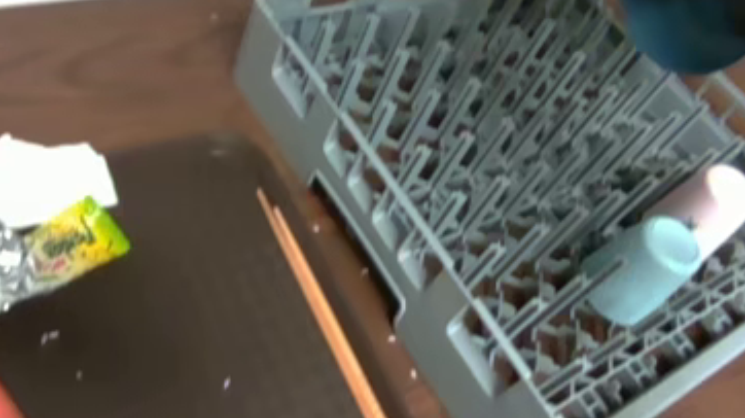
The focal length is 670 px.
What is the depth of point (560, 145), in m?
0.718
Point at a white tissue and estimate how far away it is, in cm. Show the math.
Pixel: (40, 180)
Edges: (40, 224), (48, 146)
Apparent span = √((48 − 40)² + (224 − 146)²) = 78 px
True span ≈ 6.4 cm
Distance = focal length × true span ÷ apparent span = 670 × 6.4 ÷ 78 = 55.0 cm
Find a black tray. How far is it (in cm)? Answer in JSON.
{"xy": [190, 318], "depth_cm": 52.1}
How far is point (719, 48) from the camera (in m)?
0.419
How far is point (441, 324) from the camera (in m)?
0.514
